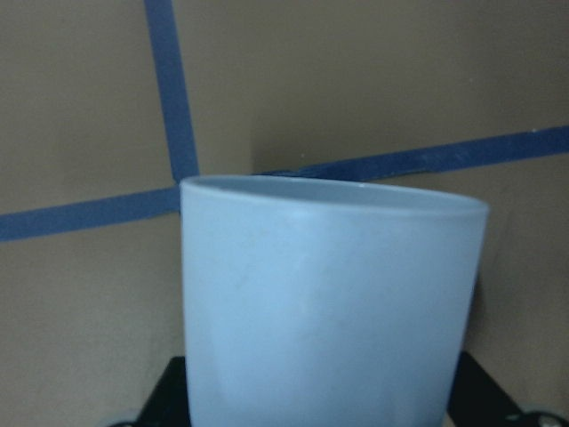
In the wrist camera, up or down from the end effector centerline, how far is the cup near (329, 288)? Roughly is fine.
up by 5 centimeters

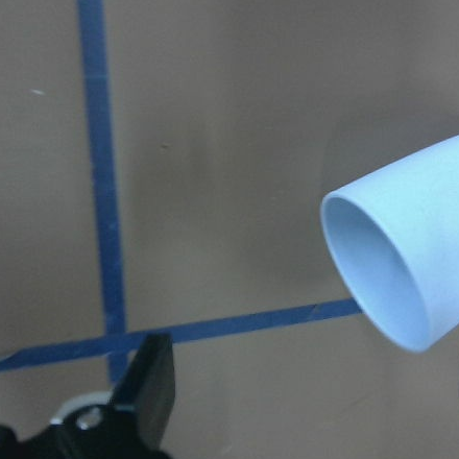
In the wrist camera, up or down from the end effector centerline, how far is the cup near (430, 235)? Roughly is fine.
up by 3 centimeters

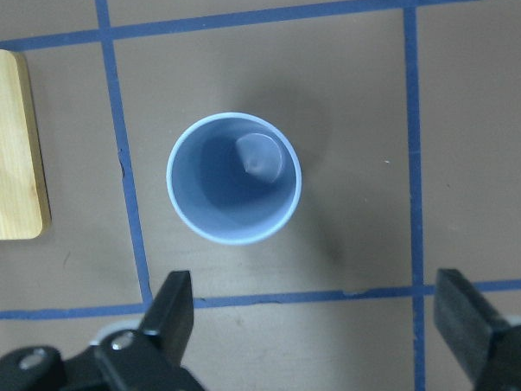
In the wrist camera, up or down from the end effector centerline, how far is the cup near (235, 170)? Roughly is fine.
up by 1 centimeter

